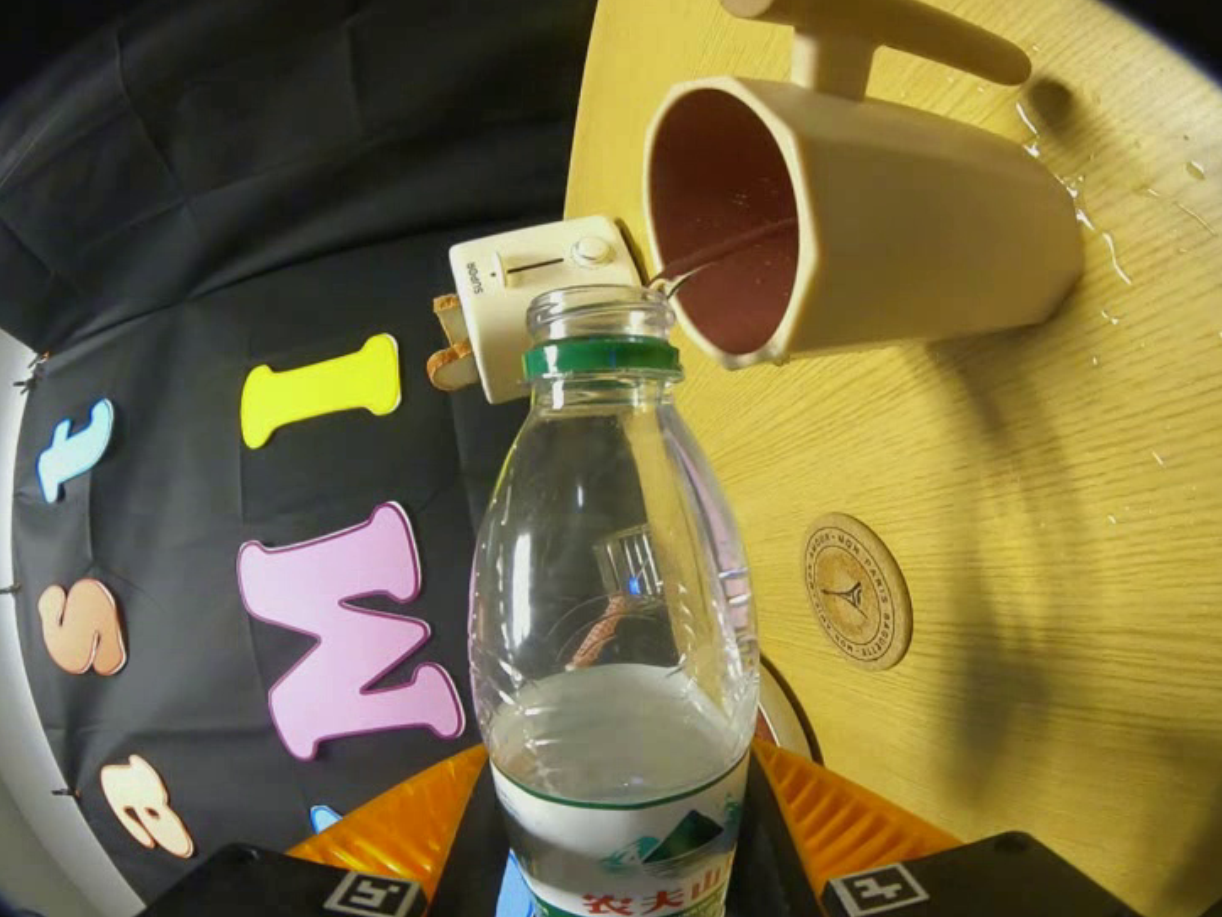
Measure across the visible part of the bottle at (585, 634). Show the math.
True size ≈ 5.8 cm
Opposite edges: (470, 634), (751, 634)
Size in pixels = 751 - 470 = 281 px
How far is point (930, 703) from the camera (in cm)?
24.8
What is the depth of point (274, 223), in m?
0.70
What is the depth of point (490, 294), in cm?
39.6
